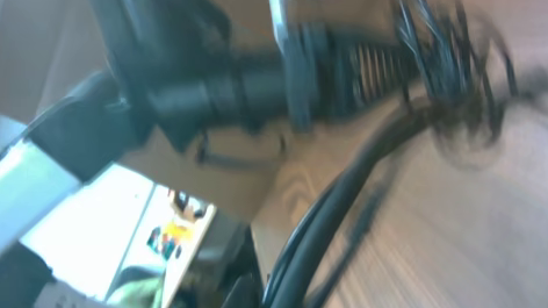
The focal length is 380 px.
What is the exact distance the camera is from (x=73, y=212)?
257.1 centimetres

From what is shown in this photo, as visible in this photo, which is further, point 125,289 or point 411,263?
point 125,289

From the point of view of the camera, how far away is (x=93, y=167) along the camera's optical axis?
272 mm

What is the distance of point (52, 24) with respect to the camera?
2.432ft

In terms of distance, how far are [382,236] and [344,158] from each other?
0.683ft

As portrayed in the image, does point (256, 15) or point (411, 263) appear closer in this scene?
point (411, 263)

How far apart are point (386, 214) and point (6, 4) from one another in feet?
2.588

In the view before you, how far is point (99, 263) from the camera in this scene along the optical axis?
106.52 inches

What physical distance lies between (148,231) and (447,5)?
2557 millimetres

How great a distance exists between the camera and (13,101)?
777 mm

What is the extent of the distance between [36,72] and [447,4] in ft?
2.560

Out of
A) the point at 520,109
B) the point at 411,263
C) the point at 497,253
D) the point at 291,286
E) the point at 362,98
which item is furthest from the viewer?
the point at 411,263

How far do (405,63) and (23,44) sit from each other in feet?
2.584

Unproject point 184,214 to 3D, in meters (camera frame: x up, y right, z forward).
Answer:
(-0.363, -0.541, 2.250)

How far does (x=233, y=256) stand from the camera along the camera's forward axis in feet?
8.459

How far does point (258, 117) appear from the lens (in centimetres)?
25.8

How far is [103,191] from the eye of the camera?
8.460ft

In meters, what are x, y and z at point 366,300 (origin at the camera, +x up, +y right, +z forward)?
(-0.181, 0.114, 0.466)

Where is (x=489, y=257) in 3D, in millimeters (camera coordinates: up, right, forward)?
(-93, 193, 340)

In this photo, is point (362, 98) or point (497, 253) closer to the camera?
point (362, 98)

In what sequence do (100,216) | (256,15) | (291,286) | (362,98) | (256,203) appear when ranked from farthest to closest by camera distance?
(100,216) → (256,203) → (256,15) → (362,98) → (291,286)

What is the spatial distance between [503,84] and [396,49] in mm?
237

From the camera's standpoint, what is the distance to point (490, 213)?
0.357 m
